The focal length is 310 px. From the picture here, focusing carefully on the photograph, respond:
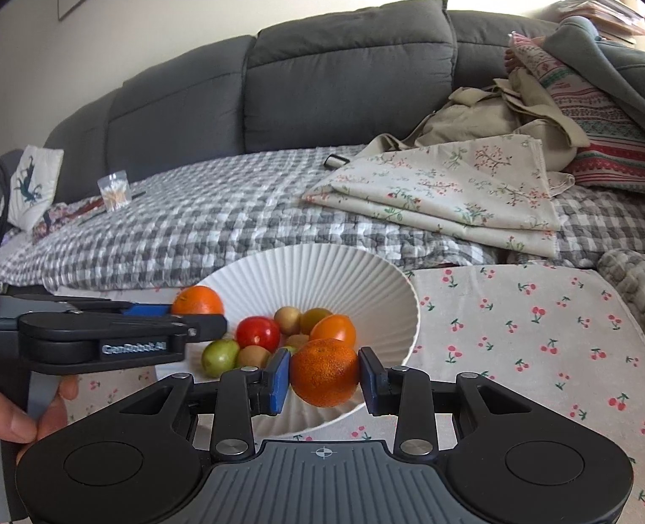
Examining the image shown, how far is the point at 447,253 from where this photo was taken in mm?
292

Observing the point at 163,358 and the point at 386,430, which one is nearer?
the point at 163,358

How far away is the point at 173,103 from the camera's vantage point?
33.02 inches

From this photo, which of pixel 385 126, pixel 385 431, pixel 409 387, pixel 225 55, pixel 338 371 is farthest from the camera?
pixel 225 55

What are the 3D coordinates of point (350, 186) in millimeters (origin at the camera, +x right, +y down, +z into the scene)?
(32, -88, 361)

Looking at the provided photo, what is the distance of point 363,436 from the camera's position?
0.185 m

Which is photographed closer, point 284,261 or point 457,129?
point 284,261

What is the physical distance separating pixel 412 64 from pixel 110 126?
3.456 ft

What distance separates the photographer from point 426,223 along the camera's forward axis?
1.073ft

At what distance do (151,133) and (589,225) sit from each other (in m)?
1.124

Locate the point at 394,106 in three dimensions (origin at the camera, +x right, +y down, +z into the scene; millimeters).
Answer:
(170, -372, 675)

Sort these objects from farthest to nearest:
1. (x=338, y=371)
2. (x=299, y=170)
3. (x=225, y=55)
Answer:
(x=225, y=55)
(x=299, y=170)
(x=338, y=371)

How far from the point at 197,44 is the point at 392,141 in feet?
2.940

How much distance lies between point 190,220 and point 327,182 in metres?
0.195

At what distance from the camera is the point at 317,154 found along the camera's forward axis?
2.296 feet

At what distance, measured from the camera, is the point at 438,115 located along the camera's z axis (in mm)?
586

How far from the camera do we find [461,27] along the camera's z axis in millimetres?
631

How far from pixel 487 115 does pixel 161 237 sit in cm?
57.0

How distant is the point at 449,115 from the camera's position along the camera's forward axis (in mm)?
545

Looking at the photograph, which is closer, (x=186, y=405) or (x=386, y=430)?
(x=186, y=405)

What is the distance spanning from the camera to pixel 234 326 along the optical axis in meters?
0.279

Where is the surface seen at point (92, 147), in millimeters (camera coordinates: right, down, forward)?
(-891, -462, 930)

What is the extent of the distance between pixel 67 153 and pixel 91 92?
0.362 metres
